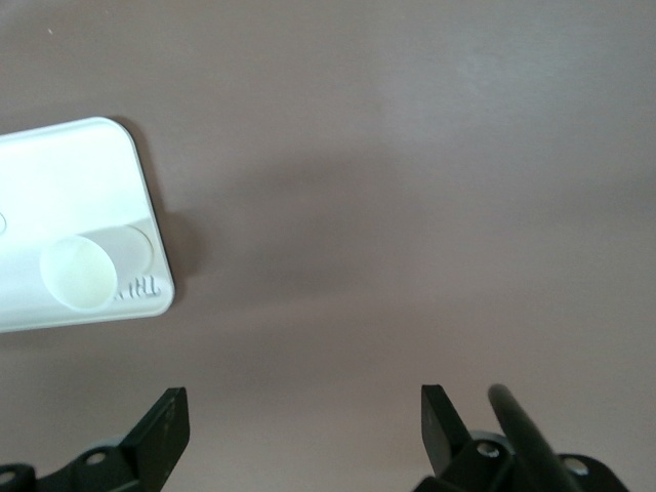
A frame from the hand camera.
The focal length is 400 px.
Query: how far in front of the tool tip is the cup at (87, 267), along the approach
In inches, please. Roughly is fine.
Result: Counting only the direction the gripper points, the cup at (87, 267) is ahead of the jaw tips by 9 inches.
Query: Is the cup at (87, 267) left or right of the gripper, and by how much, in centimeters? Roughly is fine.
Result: The TCP must translate sideways to align with the cup at (87, 267), by 23 centimeters left.
